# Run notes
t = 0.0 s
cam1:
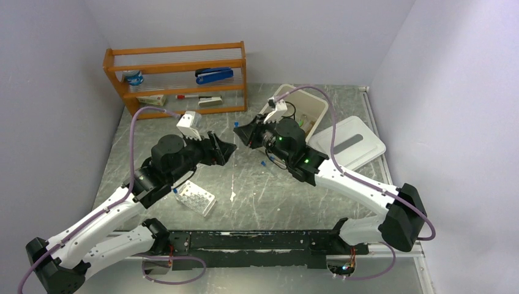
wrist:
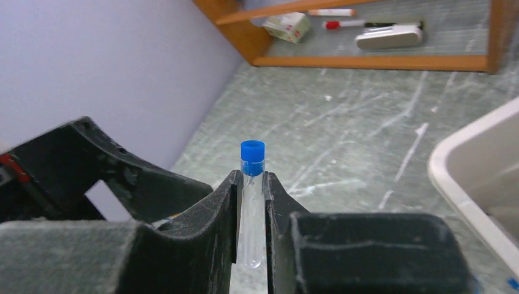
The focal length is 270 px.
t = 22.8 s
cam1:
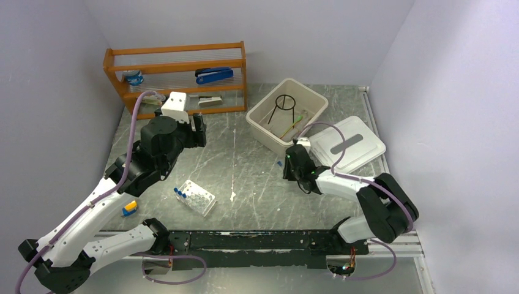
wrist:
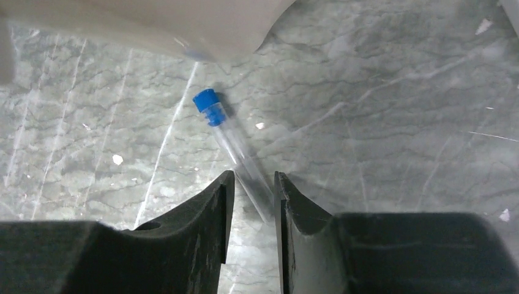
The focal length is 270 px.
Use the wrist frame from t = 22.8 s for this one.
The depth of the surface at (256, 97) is 14.9 centimeters.
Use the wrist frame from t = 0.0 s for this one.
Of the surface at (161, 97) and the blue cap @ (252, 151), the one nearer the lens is the blue cap @ (252, 151).
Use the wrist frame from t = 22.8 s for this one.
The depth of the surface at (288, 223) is 7.7 centimeters.
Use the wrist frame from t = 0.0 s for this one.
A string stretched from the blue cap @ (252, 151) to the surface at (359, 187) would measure 30.5 centimeters.
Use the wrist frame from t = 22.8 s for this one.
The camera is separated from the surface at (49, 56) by 17.1 centimeters.
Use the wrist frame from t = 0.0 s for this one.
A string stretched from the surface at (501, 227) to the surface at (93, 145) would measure 40.6 centimeters.
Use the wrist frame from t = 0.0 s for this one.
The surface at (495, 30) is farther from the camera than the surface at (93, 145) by 10.7 centimeters.
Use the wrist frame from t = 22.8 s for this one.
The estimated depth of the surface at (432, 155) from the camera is 13.6 centimeters.
